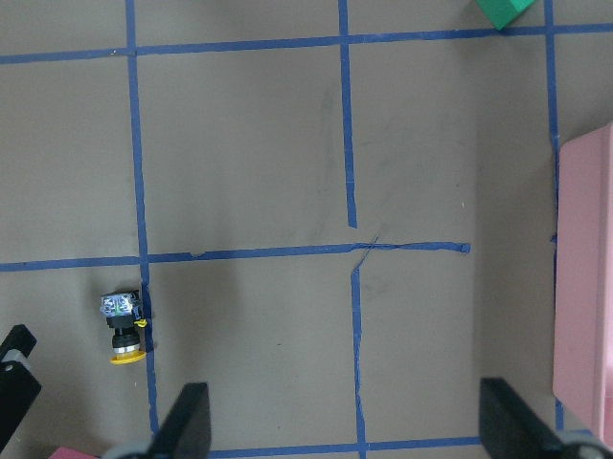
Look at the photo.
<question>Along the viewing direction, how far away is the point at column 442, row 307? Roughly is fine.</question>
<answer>0.52 m</answer>
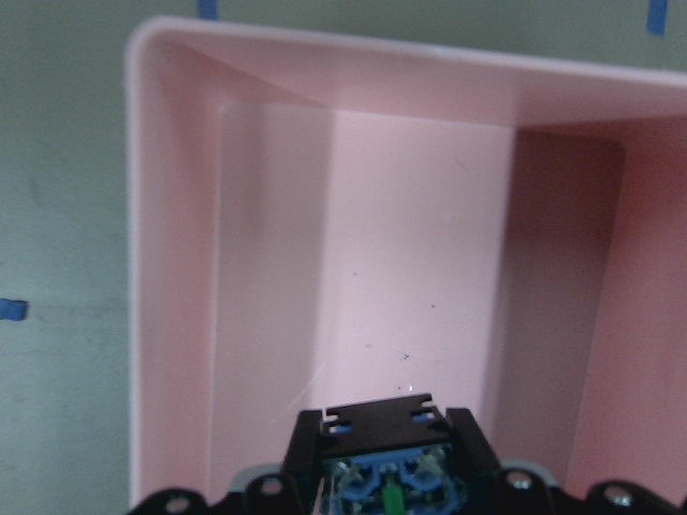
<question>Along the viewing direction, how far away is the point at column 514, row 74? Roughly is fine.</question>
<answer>0.19 m</answer>
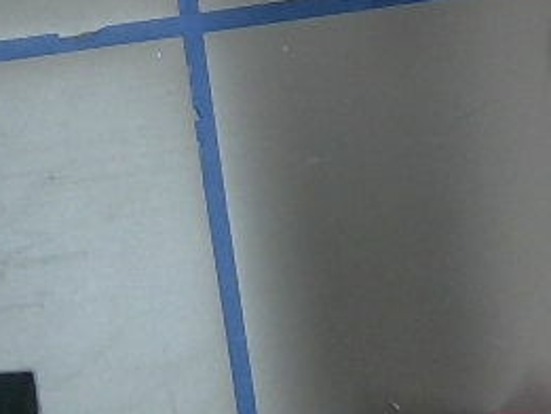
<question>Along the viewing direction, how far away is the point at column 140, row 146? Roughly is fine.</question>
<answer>0.48 m</answer>
